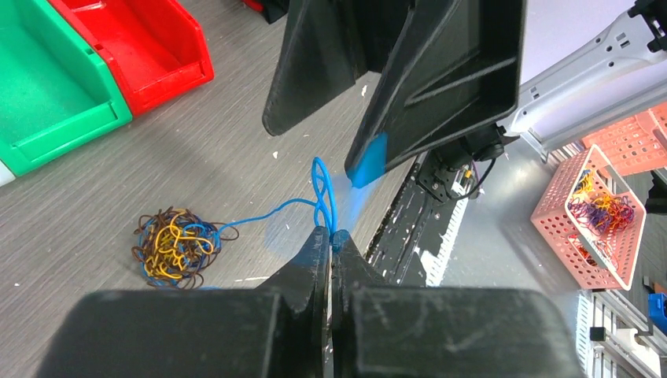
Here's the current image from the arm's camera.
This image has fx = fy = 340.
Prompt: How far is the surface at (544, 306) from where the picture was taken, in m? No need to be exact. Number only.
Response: 0.03

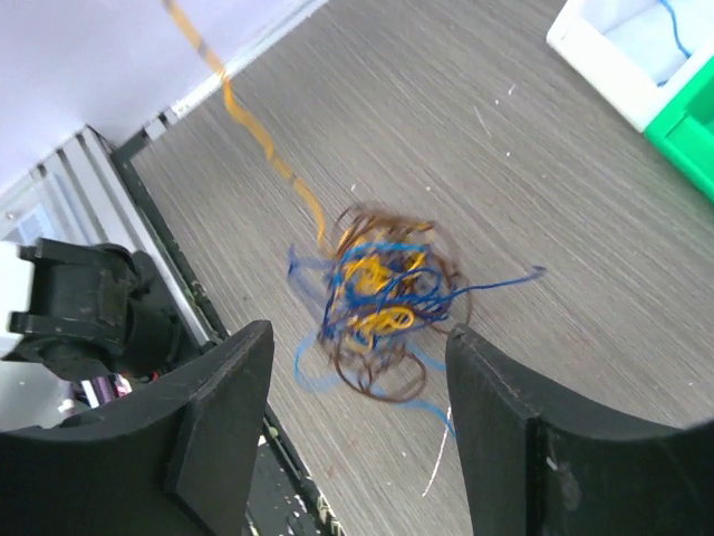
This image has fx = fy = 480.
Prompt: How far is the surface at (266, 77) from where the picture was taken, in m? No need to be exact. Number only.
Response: 0.53

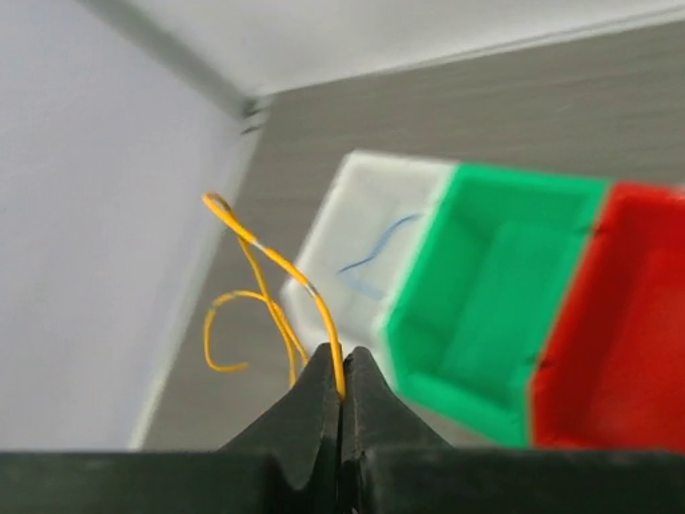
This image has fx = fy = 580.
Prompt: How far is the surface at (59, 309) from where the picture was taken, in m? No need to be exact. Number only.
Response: 0.70

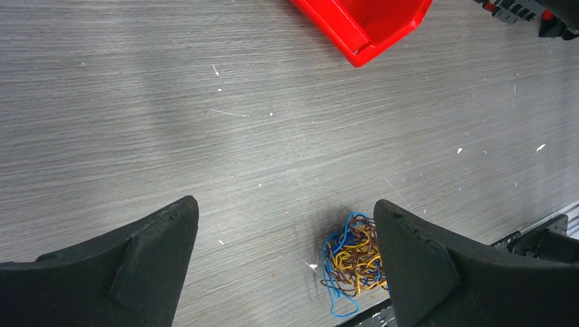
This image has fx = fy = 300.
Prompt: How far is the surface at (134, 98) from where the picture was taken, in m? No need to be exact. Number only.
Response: 0.24

